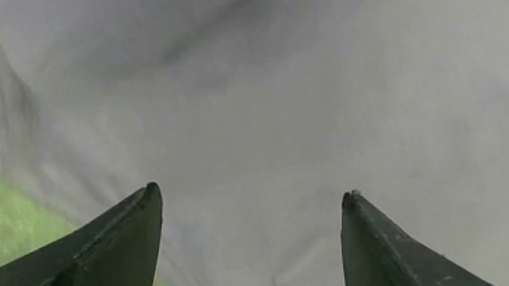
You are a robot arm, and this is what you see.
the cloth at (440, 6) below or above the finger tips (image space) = above
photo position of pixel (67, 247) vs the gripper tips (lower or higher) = lower
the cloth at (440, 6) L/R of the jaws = right
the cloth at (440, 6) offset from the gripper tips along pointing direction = 95 mm
